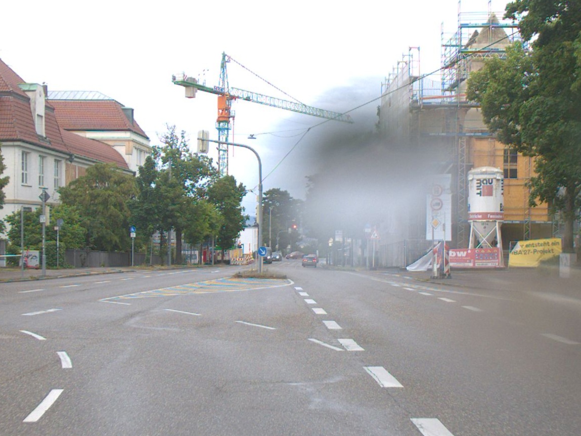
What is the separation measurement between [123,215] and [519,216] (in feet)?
98.6

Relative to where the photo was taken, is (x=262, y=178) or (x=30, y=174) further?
(x=30, y=174)

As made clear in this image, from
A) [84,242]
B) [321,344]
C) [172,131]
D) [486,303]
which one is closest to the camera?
[321,344]

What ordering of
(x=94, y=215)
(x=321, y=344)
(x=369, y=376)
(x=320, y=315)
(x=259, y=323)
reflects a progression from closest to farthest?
(x=369, y=376) < (x=321, y=344) < (x=259, y=323) < (x=320, y=315) < (x=94, y=215)

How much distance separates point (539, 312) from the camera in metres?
17.9

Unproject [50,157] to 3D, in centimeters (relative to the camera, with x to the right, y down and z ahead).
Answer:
(-1993, -483, 6782)

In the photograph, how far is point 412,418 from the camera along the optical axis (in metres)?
7.06

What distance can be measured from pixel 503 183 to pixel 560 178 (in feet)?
91.7

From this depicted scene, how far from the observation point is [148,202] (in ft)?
200

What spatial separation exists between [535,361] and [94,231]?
54508 mm

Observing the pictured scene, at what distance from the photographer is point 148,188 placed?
200 feet

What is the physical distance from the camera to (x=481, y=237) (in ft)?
182

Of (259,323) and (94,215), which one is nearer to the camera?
(259,323)

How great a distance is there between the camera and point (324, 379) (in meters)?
8.98

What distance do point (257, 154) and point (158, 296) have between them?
662 inches

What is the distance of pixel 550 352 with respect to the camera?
38.1 feet

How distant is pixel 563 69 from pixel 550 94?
4584 mm

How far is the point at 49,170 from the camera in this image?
67.7 meters

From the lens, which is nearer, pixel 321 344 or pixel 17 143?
pixel 321 344

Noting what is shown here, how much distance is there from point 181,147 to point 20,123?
65.3 feet

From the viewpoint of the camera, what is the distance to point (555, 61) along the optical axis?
30070 mm

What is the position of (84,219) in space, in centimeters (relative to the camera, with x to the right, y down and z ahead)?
(-1549, 15, 6133)

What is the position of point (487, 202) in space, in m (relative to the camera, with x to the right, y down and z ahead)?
(13.11, -1.00, 54.54)
